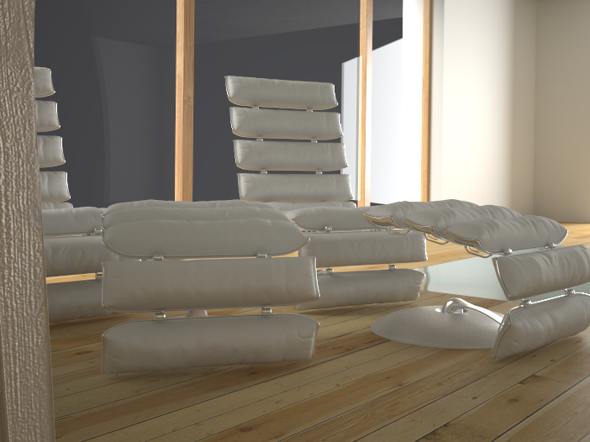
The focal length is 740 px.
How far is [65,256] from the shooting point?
2510 mm

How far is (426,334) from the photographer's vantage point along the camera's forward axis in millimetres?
2341

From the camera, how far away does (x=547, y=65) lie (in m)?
7.97

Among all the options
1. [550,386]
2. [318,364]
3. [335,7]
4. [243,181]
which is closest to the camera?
[550,386]

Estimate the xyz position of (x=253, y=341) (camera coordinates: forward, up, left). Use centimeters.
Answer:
(199, -32, 11)

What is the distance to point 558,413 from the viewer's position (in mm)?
1679

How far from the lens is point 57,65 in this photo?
3.76 meters

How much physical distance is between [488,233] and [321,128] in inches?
58.8

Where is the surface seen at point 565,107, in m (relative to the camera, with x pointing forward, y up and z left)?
(7.87, 1.23, -2.92)

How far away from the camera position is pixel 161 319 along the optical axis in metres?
1.96

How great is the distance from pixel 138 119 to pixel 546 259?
104 inches

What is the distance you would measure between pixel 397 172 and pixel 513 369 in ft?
14.1

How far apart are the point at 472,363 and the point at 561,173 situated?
20.9ft

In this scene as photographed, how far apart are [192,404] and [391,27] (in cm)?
488

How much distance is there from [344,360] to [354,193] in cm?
370

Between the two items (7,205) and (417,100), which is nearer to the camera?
(7,205)

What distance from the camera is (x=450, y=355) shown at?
2199 millimetres

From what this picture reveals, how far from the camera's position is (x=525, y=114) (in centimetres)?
790

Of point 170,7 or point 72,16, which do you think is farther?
point 170,7

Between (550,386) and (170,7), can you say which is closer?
(550,386)

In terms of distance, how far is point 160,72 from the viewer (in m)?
4.26

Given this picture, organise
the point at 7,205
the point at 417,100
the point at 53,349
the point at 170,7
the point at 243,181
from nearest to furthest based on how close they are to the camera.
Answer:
the point at 7,205
the point at 53,349
the point at 243,181
the point at 170,7
the point at 417,100

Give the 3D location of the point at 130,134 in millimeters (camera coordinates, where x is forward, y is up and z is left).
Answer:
(4130, 475, 901)
